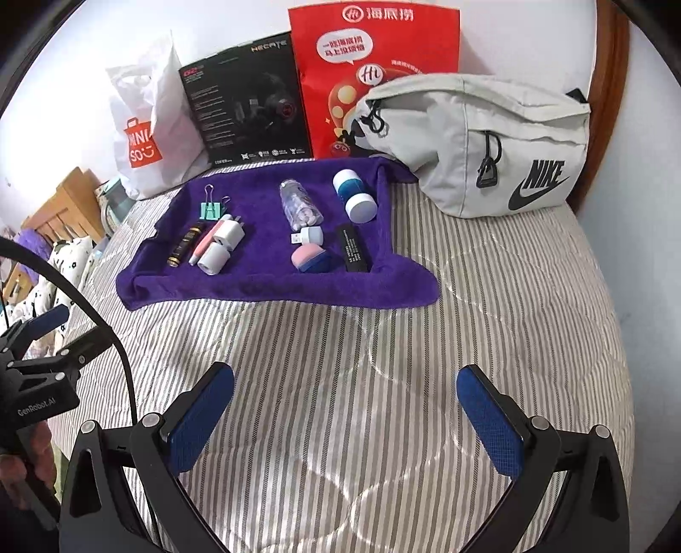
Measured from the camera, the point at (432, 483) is 6.4 inches away.
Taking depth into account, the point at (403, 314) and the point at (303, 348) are 4.0 inches apart.
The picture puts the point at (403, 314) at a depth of 9.8 inches.
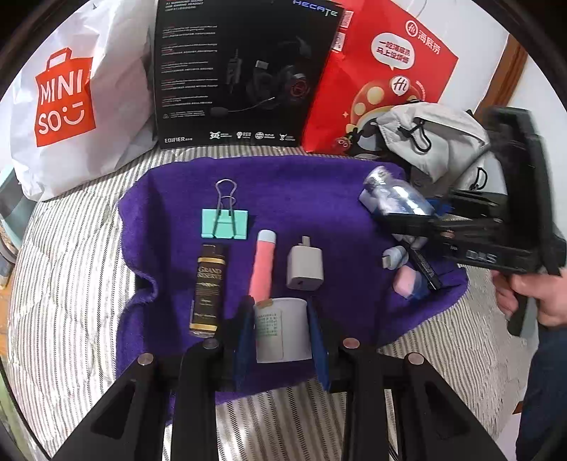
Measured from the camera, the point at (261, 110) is 10.3 inches away.
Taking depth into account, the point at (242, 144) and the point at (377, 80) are 8.5 inches apart.
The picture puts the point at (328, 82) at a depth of 9.3 inches.
